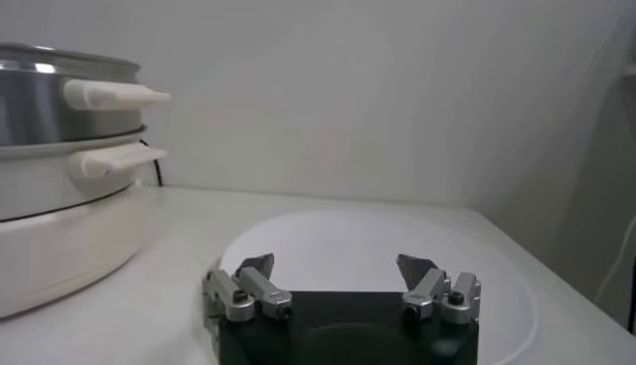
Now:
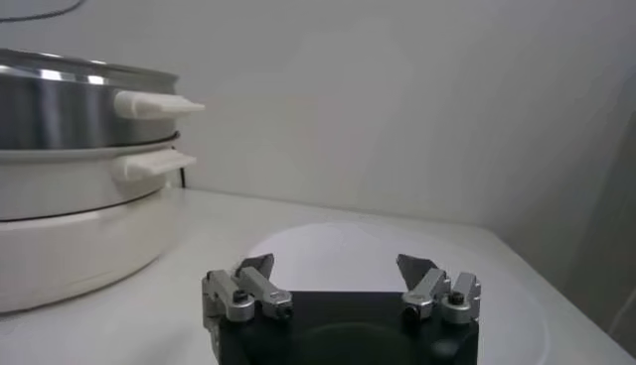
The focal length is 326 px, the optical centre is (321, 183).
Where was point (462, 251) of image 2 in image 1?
[447, 231]
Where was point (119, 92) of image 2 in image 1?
[69, 81]
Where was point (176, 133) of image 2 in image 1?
[142, 126]
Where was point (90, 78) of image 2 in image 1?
[38, 67]
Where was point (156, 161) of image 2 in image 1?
[119, 155]
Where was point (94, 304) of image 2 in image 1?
[61, 313]
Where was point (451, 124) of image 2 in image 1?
[430, 105]
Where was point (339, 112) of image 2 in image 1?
[316, 98]
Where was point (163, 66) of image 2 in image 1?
[128, 59]
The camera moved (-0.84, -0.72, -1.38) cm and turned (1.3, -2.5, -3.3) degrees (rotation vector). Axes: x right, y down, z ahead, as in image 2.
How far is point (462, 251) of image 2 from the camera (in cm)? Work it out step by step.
Same point in image 1: (447, 231)
Lens distortion: small
Without the rotation = (447, 231) rotated by (-1.3, 2.5, 3.3) degrees = (461, 247)
Parallax in y = 247 - 251 = -4 px, too small to triangulate
Estimated depth: about 46.1 cm
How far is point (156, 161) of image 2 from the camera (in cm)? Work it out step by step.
Same point in image 1: (119, 155)
Lens distortion: small
Without the rotation = (119, 155) rotated by (-1.3, 2.5, 3.3) degrees = (140, 152)
Parallax in x = 140 - 156 = -16 px
Pixels from centre = 140 - 321 = -181 px
Depth = (focal length * move right - pixels from centre * move ahead) / parallax = (326 * (-0.84) - (-181) * (-1.38)) / (-16) = (-273.84 - 249.78) / (-16) = -523.62 / (-16) = 32.7 cm
